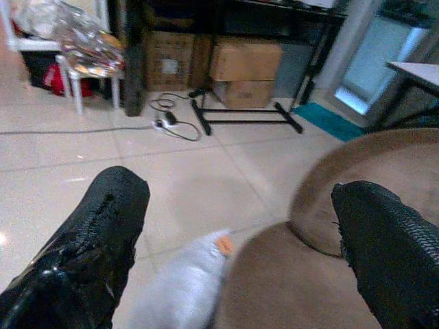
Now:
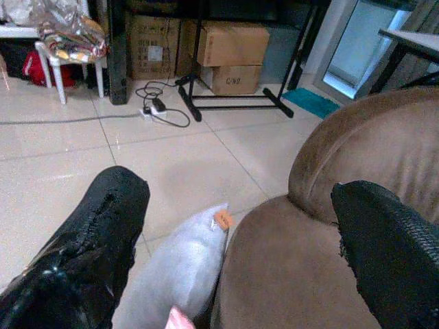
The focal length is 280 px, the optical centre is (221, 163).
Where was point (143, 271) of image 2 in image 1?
[145, 291]
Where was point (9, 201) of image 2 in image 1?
[26, 209]
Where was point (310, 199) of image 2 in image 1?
[309, 229]
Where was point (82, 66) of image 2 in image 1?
[100, 79]
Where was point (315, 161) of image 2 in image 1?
[315, 195]
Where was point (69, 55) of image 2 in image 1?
[88, 69]
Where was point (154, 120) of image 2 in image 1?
[165, 133]
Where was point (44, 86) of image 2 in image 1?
[64, 97]
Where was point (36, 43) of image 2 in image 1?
[58, 56]
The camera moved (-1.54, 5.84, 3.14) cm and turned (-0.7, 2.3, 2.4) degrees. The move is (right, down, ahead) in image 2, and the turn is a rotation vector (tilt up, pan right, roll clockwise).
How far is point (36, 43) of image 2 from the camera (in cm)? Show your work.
Match in image 1: (58, 56)
Lens distortion: small
Without the rotation = (58, 56) rotated by (0.7, -2.3, -2.4) degrees = (37, 57)
Shift in y = 57 - 43 = 14 px
Pixels from centre = 57 - 163 = -106 px
Depth = (focal length · move down - pixels from centre · move ahead) / shift = (280 · 5.84 - (-106) · 3.14) / 14 = (1635.2 - (-332.84)) / 14 = 1968.04 / 14 = 140.6 cm
